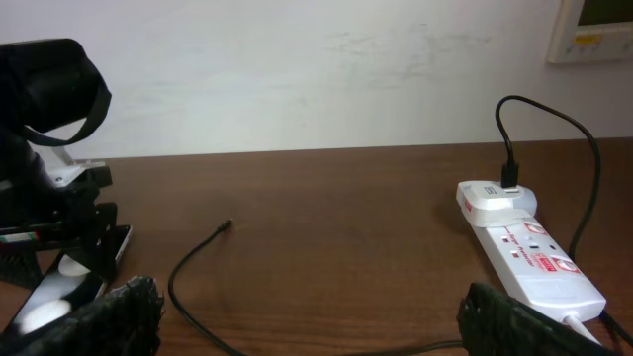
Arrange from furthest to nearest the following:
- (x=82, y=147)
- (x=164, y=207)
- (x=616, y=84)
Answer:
(x=82, y=147) → (x=616, y=84) → (x=164, y=207)

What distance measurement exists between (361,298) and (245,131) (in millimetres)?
420

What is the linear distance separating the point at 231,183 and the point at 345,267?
27.0cm

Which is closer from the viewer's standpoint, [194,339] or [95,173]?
[194,339]

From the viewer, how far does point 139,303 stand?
0.278ft

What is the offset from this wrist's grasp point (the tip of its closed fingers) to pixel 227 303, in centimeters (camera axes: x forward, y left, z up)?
(21.9, 8.4, -8.9)

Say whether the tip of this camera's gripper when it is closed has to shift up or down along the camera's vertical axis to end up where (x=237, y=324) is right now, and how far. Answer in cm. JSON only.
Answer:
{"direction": "down", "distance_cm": 10.0}

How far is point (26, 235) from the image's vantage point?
0.261 metres

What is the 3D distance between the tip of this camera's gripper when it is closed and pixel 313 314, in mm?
220

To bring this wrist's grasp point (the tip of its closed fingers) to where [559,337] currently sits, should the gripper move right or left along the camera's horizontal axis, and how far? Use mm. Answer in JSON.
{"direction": "right", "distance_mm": 47}

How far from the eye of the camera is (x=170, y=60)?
0.574 m

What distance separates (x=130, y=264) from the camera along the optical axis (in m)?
0.376

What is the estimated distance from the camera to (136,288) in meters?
0.085

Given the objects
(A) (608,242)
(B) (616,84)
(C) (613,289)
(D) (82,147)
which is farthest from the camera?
(D) (82,147)

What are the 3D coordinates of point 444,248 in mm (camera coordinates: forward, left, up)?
(358, -147, -80)

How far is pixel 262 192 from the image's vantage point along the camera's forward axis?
50.1 centimetres

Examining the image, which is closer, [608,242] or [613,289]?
[613,289]

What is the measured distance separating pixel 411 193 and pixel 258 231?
0.224 metres

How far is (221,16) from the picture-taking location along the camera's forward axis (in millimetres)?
535

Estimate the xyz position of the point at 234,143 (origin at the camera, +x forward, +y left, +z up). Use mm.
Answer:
(641, 157, 66)

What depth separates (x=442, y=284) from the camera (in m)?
0.315

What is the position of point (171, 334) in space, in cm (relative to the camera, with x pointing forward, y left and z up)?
(28.7, 12.8, -14.2)

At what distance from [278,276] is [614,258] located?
1.139 feet

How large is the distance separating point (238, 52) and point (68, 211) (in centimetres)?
38.5

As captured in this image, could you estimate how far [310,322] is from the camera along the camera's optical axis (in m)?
0.287

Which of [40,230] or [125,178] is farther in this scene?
[125,178]

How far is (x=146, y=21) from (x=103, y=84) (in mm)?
326
